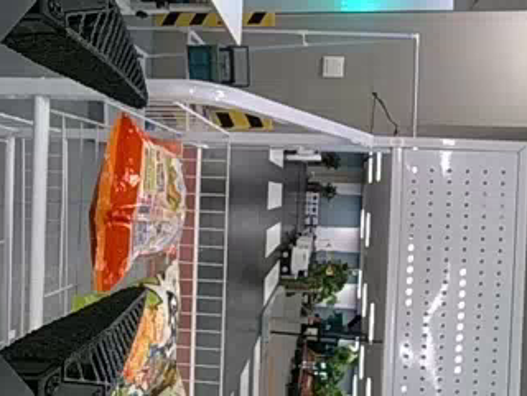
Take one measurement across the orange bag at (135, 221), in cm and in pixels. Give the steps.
True size ≈ 13.7 cm
Edge pixels: (123, 278), (154, 140)
Size in pixels = √((154 - 123)² + (278 - 140)²) = 141 px
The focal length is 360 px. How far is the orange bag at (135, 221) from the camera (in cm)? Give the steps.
Distance = focal length × true size / size in pixels = 360 × 13.7 / 141 = 35.0 cm
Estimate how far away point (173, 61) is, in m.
2.062
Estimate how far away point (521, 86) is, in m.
1.985
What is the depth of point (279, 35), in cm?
215.3
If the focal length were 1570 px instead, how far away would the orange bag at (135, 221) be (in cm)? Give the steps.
Distance = focal length × true size / size in pixels = 1570 × 13.7 / 141 = 152.5 cm
